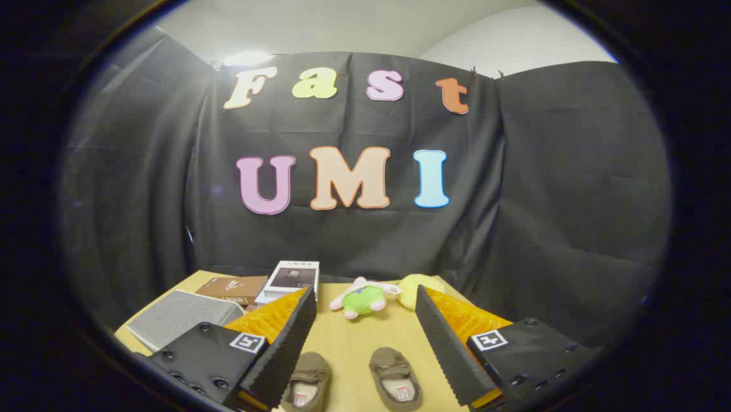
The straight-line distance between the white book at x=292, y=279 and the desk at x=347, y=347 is 0.325 m.
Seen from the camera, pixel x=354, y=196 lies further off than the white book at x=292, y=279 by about 0.346 m.
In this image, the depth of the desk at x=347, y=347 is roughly 0.437 m.
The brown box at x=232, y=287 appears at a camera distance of 0.614 m.
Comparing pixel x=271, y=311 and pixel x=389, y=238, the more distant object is pixel x=389, y=238.
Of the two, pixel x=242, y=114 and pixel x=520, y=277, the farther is pixel x=242, y=114.
